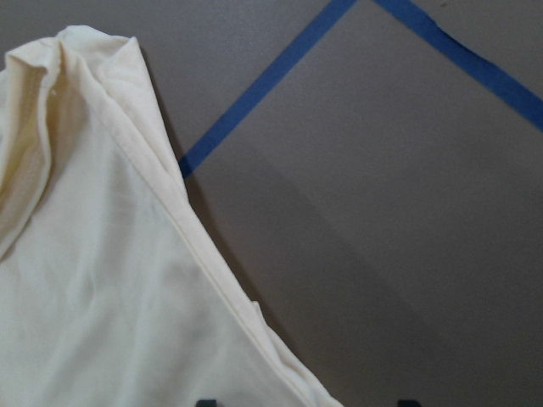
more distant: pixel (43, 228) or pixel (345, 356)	Pixel (43, 228)
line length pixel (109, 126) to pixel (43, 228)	2.7 inches
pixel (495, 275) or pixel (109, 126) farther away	Pixel (109, 126)
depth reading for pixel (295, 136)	7.5 inches
